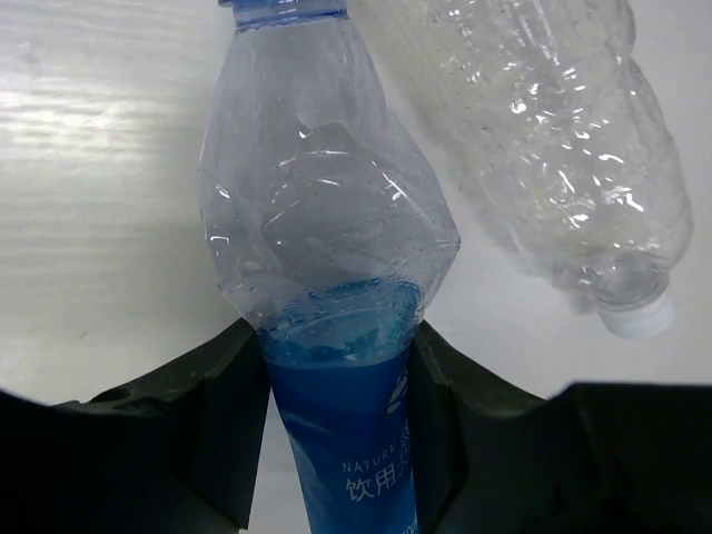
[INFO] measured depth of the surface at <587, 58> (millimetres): 186
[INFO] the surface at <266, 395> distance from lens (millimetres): 134
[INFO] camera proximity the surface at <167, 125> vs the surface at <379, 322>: surface at <379, 322>
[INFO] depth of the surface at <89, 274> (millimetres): 147
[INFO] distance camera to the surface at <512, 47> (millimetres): 176
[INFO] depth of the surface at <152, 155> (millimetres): 145
